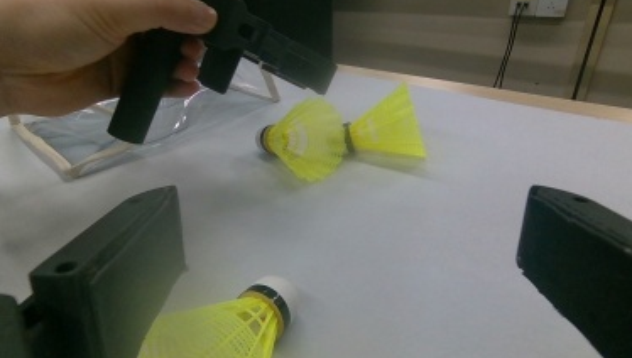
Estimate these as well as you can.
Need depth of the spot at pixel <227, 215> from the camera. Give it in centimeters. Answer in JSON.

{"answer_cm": 26}

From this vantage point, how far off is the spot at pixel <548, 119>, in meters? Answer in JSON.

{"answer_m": 0.36}

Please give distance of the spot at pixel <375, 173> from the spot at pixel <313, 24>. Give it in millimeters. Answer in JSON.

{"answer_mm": 1133}

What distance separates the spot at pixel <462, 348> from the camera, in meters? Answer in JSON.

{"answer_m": 0.16}

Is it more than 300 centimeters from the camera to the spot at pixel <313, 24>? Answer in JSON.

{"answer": false}

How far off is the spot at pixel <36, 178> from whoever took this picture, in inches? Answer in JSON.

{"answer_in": 13}

